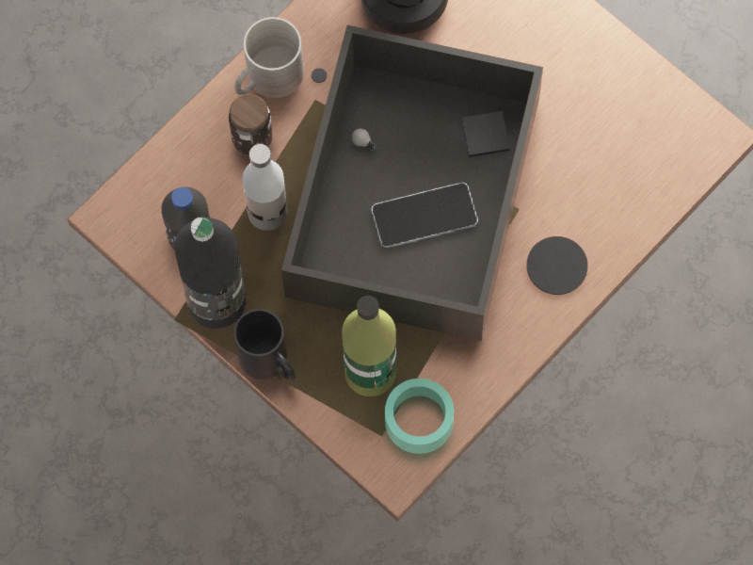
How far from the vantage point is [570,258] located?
4.013 meters

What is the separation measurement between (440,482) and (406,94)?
31.04 inches

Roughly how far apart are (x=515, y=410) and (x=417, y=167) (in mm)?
703

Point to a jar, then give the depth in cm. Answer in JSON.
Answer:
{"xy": [249, 122], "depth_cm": 398.6}

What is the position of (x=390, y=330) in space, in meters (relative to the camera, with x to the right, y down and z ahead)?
(0.019, 0.068, 3.766)

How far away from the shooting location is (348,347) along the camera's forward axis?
12.385 feet

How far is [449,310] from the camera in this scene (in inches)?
152.58

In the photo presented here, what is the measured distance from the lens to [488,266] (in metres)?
3.885

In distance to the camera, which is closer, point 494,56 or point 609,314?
point 494,56

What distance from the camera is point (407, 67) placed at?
13.390ft

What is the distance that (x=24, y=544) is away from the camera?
14.920 feet

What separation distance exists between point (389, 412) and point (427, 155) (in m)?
0.425

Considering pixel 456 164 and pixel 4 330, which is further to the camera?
pixel 4 330

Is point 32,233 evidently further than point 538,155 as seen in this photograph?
Yes

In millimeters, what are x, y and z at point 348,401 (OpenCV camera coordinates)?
(-41, 175, 3945)

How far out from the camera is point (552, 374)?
15.220 ft

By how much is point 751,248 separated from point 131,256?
1235 mm

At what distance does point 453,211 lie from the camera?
13.225ft
